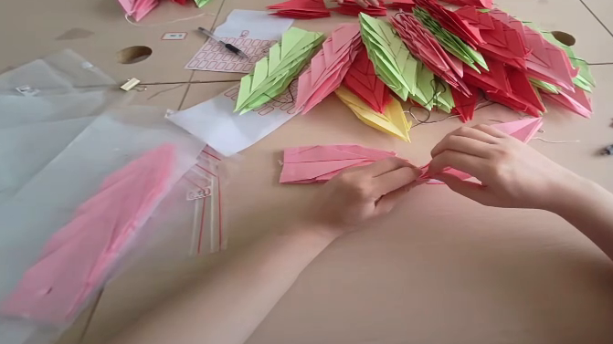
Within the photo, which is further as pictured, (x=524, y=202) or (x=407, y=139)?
(x=407, y=139)

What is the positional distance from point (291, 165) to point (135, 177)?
16.5 centimetres

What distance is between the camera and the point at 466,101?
13.19 inches

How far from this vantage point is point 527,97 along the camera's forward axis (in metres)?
0.290

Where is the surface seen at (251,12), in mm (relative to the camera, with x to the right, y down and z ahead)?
(-105, -380, 521)

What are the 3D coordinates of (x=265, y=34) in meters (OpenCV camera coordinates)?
(-0.074, -0.307, 0.492)

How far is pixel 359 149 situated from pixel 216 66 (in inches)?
11.99

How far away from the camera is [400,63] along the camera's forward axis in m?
0.330

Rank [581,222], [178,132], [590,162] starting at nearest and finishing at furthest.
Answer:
[581,222] < [590,162] < [178,132]

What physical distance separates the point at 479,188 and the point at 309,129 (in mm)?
237

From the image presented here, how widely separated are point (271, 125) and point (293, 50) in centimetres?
16.6

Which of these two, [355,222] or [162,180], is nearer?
[355,222]

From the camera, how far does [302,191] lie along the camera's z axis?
0.359 metres

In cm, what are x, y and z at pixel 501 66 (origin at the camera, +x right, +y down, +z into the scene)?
(23.4, -16.8, 28.5)

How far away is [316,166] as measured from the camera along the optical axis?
35.8 cm

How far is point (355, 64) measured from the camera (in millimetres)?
379

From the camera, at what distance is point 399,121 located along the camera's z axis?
34.2 cm

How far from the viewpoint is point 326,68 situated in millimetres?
381

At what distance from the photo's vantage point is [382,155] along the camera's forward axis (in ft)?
1.093

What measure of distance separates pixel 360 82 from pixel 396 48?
83 millimetres

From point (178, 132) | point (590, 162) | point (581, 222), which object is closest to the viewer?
point (581, 222)

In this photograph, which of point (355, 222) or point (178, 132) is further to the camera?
point (178, 132)

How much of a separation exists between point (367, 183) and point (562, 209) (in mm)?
169
